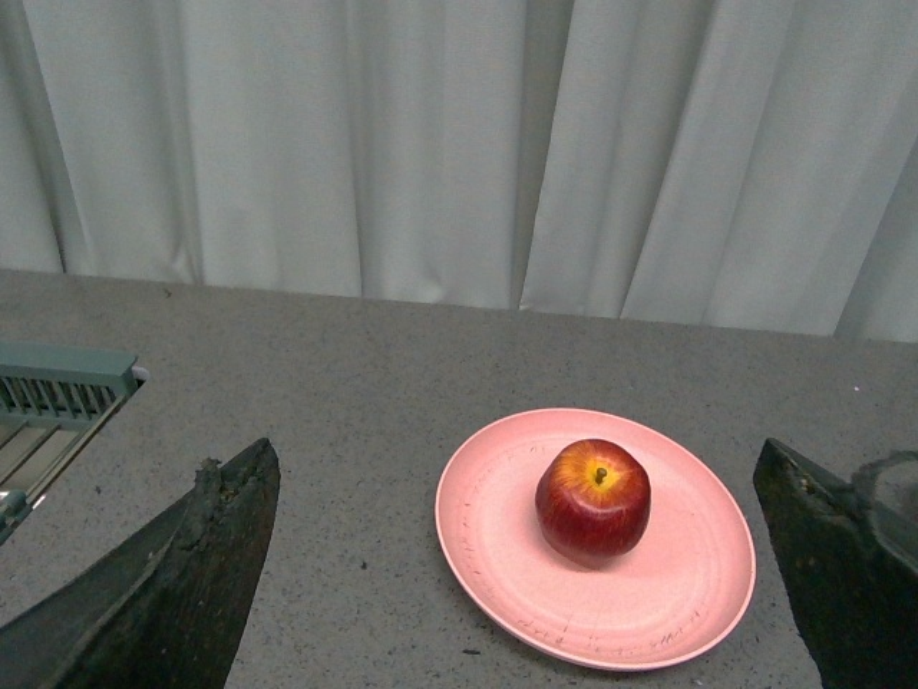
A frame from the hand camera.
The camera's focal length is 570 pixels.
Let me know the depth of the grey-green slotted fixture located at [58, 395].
About 60.6 cm
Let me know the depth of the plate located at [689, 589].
About 39.3 cm
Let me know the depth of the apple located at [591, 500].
About 37.2 cm
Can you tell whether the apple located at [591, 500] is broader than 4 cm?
Yep
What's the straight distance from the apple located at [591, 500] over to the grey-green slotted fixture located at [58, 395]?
About 56.7 cm
